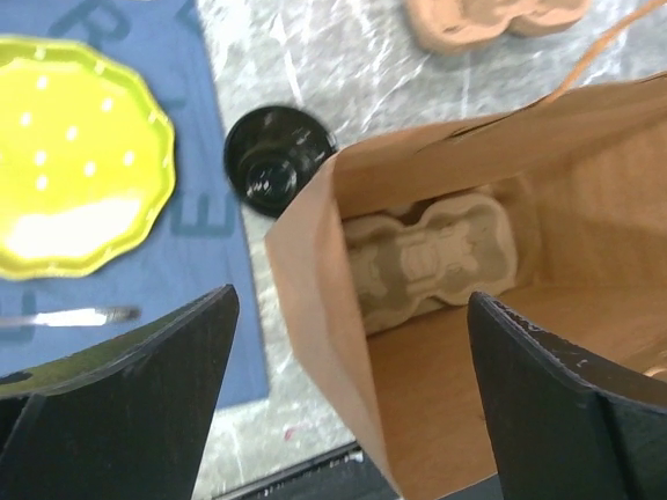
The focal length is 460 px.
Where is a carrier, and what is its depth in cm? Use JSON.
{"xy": [431, 259], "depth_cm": 44.3}
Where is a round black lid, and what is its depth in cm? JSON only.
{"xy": [279, 161], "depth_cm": 42.2}
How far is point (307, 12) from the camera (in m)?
0.458
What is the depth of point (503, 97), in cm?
52.5
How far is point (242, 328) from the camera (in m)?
0.417
